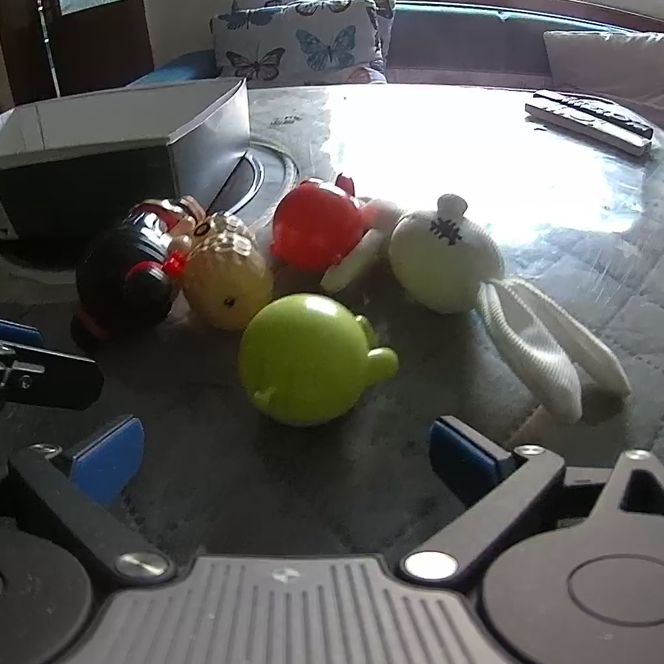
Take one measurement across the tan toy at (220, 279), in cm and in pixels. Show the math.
Physical size ≈ 4.1 cm
Edges: (191, 310), (254, 245)
Size in the image = √((254 − 191)² + (310 − 245)²) = 91 px
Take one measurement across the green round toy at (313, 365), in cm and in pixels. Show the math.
Physical size ≈ 4.7 cm
Edges: (266, 306), (349, 409)
Size in the image = √((349 − 266)² + (409 − 306)²) = 132 px
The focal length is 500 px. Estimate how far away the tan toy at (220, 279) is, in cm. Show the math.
Distance = focal length × physical size ÷ size in the image = 500 × 4.1 ÷ 91 = 22.5 cm
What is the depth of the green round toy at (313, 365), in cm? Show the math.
Distance = focal length × physical size ÷ size in the image = 500 × 4.7 ÷ 132 = 17.8 cm
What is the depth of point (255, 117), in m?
0.535
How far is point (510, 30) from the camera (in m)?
1.559
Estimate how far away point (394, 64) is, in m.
1.716
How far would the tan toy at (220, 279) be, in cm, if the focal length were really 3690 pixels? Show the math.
Distance = focal length × physical size ÷ size in the image = 3690 × 4.1 ÷ 91 = 166.3 cm
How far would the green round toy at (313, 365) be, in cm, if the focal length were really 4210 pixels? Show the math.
Distance = focal length × physical size ÷ size in the image = 4210 × 4.7 ÷ 132 = 149.9 cm
